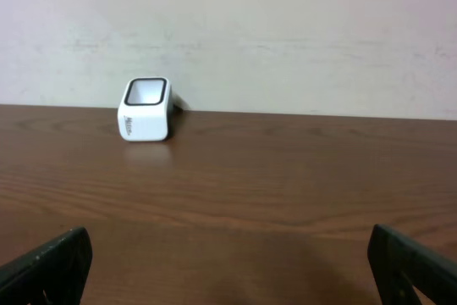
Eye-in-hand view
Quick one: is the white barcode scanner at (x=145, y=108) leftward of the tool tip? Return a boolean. true
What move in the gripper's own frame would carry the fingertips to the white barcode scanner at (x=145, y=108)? left 14.4 cm; down 6.0 cm; forward 39.3 cm
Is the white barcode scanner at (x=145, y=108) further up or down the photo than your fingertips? up
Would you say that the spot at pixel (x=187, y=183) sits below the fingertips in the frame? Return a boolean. false
